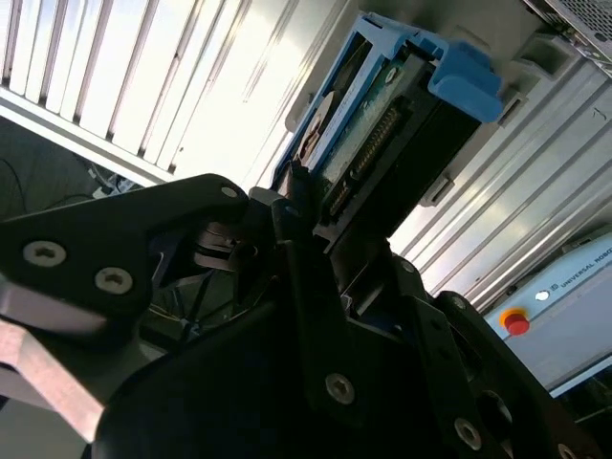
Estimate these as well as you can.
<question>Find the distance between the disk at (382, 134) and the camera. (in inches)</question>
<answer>4.5</answer>
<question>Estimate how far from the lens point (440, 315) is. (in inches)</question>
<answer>3.9</answer>
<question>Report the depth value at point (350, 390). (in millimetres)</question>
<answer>66</answer>
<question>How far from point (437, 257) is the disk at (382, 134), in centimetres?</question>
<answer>44.2</answer>
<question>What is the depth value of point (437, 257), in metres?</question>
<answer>0.522</answer>
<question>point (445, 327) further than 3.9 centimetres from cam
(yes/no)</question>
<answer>Yes.</answer>
